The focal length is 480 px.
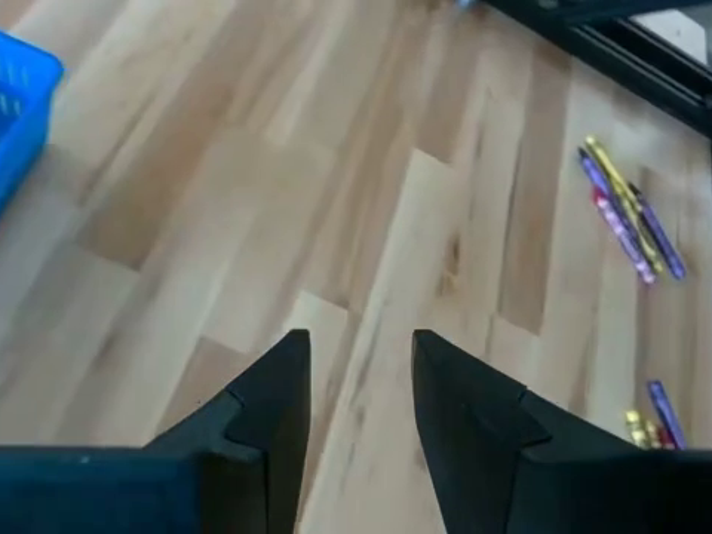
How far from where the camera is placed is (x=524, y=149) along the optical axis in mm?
417

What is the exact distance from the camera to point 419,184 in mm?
359

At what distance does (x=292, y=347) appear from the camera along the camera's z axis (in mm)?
92

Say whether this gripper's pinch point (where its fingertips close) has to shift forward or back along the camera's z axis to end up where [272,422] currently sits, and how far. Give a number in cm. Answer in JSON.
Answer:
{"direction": "back", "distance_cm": 4.6}

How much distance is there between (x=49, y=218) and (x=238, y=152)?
0.387ft

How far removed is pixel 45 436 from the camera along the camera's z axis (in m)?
0.216

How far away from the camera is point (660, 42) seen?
1.729 ft

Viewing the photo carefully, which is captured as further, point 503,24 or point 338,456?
point 503,24

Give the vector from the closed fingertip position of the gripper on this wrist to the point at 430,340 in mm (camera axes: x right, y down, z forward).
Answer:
(13, -5, -11)

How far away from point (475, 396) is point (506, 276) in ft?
0.993

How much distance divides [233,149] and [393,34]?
18.7 centimetres

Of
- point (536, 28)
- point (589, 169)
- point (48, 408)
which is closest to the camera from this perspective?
point (48, 408)

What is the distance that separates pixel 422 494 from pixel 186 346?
161 mm

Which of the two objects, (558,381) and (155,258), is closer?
(155,258)

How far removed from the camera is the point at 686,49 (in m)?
0.574

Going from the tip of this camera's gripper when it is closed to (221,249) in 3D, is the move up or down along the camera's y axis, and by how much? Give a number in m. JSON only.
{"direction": "up", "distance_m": 0.030}

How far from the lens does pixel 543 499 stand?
0.057m

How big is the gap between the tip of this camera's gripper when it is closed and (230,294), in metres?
0.182

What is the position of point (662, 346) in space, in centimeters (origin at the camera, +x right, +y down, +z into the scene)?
(24.5, 6.4, 40.1)

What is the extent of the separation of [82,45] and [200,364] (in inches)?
8.45

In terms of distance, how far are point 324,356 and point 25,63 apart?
0.711 feet

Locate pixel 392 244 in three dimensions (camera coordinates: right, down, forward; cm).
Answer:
(2.4, -1.6, 33.2)

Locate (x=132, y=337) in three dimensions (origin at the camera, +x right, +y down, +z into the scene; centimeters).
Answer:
(-11.9, 3.7, 24.7)

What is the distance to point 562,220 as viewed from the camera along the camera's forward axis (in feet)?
1.333

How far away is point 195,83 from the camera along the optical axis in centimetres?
31.3

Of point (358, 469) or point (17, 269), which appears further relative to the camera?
point (358, 469)

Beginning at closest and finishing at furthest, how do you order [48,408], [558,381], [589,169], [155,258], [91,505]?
1. [91,505]
2. [48,408]
3. [155,258]
4. [558,381]
5. [589,169]
